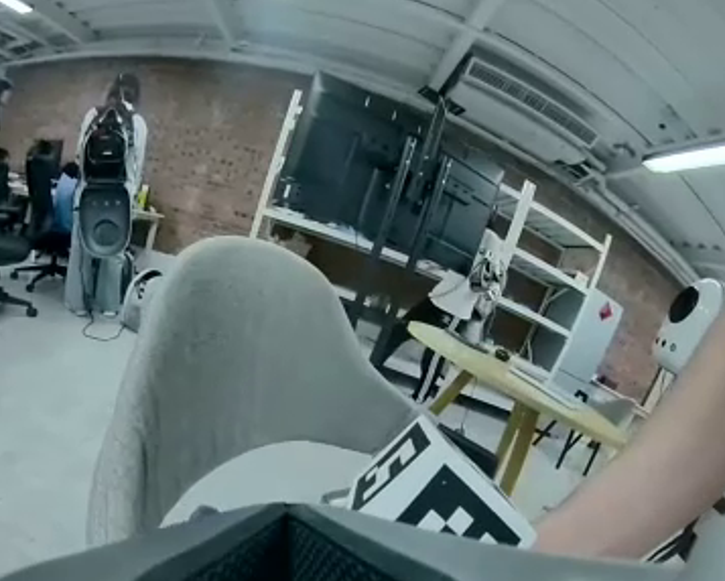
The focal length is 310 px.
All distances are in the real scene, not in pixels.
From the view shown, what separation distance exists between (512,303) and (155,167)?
3.567 m

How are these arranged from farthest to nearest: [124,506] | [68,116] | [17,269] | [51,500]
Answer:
[68,116], [17,269], [51,500], [124,506]

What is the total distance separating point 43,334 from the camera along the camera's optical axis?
3.504ft

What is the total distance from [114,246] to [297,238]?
1.327 meters

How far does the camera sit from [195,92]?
2.630 metres

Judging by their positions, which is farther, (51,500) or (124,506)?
(51,500)

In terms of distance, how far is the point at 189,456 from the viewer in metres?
0.244

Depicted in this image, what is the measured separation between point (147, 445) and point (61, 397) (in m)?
1.209

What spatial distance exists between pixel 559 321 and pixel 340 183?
7.975ft

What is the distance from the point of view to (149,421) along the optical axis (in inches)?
6.55

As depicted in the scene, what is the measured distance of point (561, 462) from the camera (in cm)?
232.2

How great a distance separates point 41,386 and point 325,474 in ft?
4.091

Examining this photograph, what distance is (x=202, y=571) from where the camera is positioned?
0.049 meters

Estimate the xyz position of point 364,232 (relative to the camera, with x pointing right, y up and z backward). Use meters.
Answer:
(0.014, 0.288, -1.566)

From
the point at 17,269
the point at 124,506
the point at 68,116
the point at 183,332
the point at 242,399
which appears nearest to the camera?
the point at 124,506

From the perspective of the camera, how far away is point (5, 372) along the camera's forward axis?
69.2cm

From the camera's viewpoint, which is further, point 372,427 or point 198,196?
point 198,196

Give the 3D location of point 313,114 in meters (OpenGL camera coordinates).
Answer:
(-0.195, 0.838, -1.394)

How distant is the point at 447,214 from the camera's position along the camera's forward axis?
5.634ft

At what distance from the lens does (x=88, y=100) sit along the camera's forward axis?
242.6 cm

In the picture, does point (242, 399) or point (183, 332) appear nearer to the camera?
point (183, 332)

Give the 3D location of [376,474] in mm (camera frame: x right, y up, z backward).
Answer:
(12, -98, -149)

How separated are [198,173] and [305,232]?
1280mm
